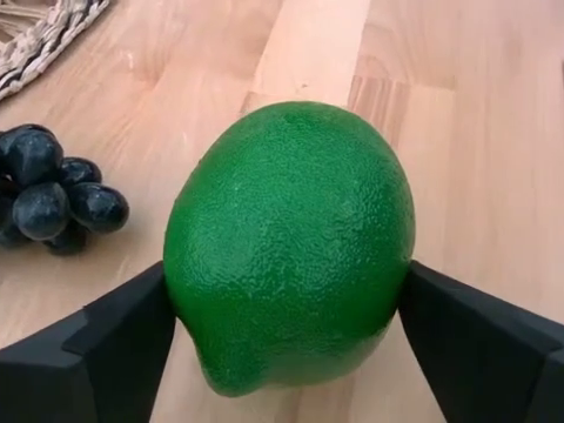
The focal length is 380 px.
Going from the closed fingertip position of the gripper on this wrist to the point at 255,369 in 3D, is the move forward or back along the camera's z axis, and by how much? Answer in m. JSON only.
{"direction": "back", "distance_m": 0.028}

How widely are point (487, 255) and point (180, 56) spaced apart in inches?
6.56

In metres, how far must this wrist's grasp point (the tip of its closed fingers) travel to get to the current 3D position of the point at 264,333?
0.032

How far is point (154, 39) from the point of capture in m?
0.200

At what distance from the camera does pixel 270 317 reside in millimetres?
77

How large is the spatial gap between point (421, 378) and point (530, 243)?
0.218 feet

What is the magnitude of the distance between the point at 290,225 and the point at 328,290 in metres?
0.016

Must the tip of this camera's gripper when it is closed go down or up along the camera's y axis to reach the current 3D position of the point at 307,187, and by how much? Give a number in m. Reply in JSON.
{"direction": "up", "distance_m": 0.025}

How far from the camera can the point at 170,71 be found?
18.9cm

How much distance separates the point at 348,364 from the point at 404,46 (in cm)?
16.6

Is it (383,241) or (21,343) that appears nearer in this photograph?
(21,343)

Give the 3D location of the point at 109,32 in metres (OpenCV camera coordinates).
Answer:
(-0.095, -0.099, 0.203)

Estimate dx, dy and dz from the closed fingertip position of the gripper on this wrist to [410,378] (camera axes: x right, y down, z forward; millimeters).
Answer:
(40, 33, 13)

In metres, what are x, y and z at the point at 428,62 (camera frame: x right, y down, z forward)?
(0.070, -0.072, 0.190)

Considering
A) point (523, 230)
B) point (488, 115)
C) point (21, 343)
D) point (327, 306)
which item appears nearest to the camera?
point (21, 343)

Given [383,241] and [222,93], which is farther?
[222,93]

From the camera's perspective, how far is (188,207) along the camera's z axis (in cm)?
8.8

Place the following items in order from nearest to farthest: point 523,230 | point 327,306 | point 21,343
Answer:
point 21,343
point 327,306
point 523,230

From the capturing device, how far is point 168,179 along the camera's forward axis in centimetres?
15.8

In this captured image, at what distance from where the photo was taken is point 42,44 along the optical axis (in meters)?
0.192

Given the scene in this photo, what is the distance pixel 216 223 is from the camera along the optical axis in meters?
0.082

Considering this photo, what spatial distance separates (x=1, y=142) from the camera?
4.49 inches

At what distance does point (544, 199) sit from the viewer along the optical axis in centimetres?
15.5

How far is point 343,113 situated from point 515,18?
167 mm

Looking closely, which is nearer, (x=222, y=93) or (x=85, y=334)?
(x=85, y=334)

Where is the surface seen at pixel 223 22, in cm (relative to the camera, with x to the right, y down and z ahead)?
(-3.2, -10.3, 20.6)
